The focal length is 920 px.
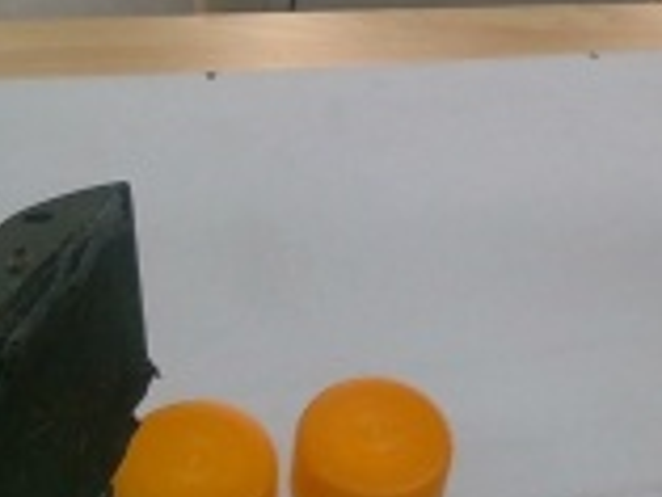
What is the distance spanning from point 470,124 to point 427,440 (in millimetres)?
310

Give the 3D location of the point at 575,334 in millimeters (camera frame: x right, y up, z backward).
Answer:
(85, -30, -311)

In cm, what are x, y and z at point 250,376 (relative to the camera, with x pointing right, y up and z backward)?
(-2.4, -4.0, -28.9)

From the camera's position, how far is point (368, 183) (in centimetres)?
37.4

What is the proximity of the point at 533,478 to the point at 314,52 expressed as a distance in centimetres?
29.7

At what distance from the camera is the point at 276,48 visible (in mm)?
500

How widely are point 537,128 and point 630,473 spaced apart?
19.2 centimetres

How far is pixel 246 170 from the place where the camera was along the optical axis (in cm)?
37.3

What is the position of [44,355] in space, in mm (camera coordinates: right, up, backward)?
(-23, -9, -77)

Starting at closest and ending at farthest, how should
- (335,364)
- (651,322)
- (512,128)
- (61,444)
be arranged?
(61,444) < (335,364) < (651,322) < (512,128)

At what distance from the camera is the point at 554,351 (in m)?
0.304

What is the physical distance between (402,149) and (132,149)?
0.112 metres

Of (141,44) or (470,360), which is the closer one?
(470,360)

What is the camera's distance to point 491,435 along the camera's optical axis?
0.276 m

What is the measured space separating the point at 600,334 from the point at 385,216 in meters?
0.095

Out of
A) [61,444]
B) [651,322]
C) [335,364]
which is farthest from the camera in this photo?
[651,322]

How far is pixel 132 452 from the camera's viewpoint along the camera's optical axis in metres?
0.115

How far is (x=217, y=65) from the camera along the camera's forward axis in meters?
0.479

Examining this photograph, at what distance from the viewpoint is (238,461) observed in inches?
4.53

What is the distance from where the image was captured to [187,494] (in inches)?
4.39

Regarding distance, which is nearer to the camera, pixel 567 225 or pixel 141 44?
pixel 567 225

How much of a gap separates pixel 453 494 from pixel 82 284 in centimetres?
19.6

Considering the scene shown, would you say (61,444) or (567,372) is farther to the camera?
(567,372)
